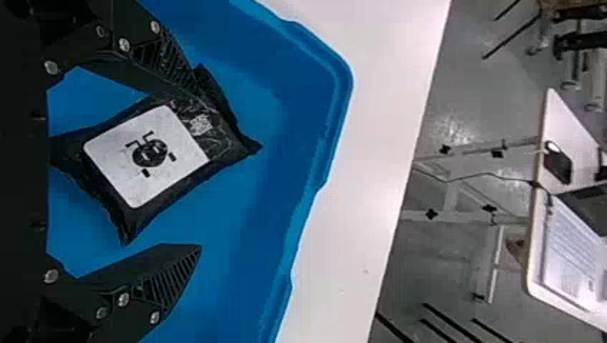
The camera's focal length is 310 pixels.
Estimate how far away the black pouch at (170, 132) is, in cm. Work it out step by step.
True size ≈ 12.4 cm
Edges: (87, 192), (222, 96)
Size in the image = sqrt((222 - 87)^2 + (192 - 96)^2) = 166 px
Distance from the camera = focal length * true size / size in the image = 310 * 12.4 / 166 = 23.2 cm
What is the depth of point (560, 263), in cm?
82.4
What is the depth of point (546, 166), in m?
0.838
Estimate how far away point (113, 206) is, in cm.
21.7
